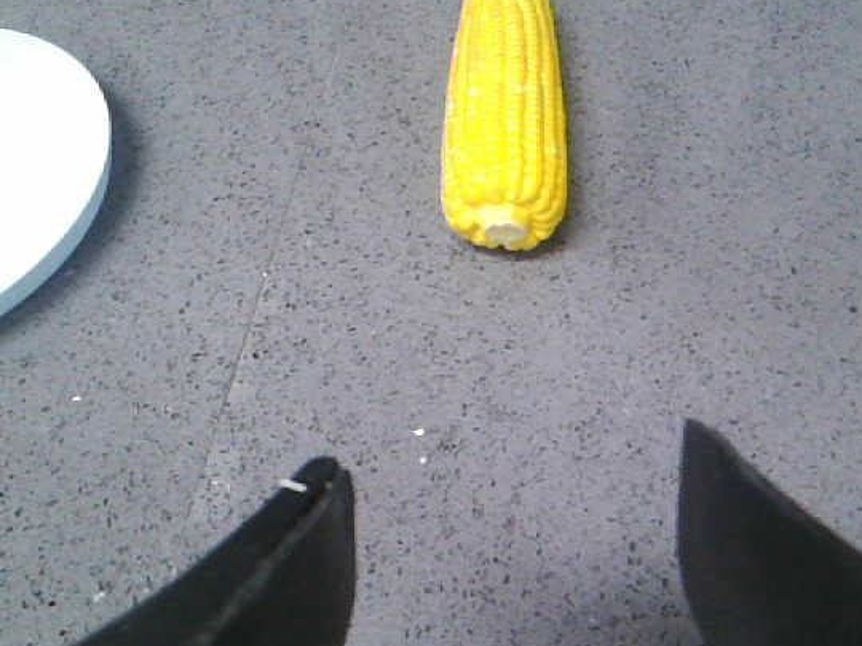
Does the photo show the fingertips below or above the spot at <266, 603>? Above.
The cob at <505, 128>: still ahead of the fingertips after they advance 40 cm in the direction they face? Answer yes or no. No.
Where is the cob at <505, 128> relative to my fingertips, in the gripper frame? 0.5 cm to the left, 2.4 cm up and 21.4 cm forward.
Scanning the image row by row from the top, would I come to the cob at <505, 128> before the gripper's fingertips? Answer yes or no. Yes.
